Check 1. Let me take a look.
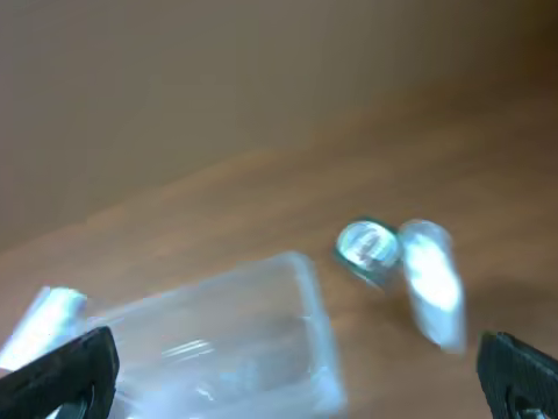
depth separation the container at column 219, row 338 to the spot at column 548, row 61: 3.6 in
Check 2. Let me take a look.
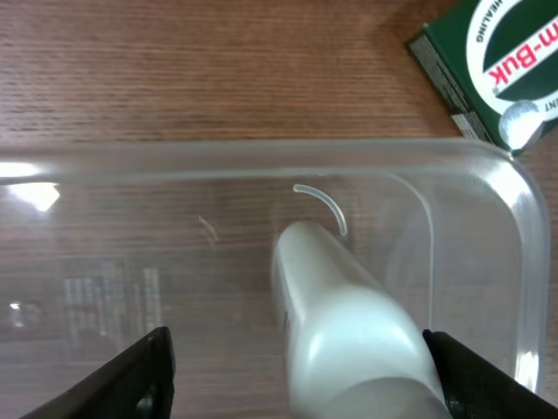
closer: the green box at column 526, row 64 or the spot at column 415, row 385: the spot at column 415, row 385
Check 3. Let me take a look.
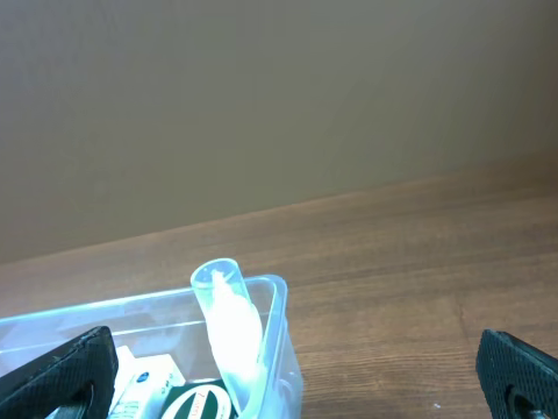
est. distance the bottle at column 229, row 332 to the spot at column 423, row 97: 17.6 in
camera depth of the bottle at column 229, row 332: 9.1 in
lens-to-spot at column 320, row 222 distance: 21.9 in
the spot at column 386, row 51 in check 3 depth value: 19.9 in
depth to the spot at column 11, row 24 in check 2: 6.0 in
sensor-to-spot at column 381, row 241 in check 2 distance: 6.6 in
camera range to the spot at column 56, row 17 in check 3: 21.6 in
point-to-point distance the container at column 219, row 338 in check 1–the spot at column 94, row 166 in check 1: 15.6 in
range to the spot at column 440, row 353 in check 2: 3.2 in
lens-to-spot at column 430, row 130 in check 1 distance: 21.3 in
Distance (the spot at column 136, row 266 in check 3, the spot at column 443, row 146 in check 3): 20.1 in
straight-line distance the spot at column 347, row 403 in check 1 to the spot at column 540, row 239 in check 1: 10.2 in
